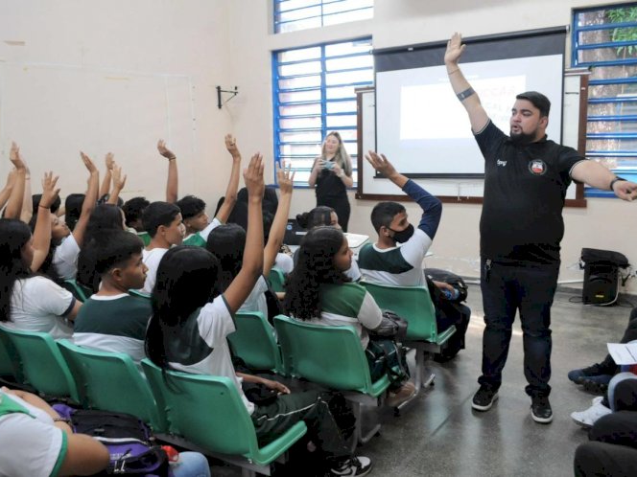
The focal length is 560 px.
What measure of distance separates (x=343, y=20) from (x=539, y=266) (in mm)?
4686

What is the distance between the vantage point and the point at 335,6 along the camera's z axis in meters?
6.46

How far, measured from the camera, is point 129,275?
200cm

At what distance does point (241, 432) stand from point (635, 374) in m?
1.73

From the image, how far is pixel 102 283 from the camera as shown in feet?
6.60

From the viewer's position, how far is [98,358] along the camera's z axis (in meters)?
1.79

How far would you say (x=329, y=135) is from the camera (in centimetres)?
587

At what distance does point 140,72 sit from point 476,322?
14.3 ft

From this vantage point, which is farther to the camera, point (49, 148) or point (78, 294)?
point (49, 148)

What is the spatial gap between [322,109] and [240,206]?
5.14ft

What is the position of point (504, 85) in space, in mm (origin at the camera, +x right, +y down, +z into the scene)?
(1770, -1460, 5332)

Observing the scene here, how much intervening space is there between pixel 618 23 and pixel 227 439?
492cm

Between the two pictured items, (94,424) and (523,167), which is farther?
(523,167)

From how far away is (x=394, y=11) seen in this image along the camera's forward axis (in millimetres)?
5874

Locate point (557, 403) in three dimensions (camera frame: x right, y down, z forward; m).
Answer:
(1.26, 0.87, 2.95)

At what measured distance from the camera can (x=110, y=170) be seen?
13.4ft

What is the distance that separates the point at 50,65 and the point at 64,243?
3.04 meters

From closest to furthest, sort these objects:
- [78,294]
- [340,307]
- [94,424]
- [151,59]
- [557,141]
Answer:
1. [94,424]
2. [340,307]
3. [78,294]
4. [557,141]
5. [151,59]

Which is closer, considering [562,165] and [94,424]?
[94,424]

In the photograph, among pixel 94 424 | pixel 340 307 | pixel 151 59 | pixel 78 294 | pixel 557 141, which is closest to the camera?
pixel 94 424

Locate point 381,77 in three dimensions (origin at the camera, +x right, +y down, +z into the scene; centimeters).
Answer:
(68, -174, 601)

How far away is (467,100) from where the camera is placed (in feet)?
8.94

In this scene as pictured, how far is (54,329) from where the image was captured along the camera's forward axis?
2.30m
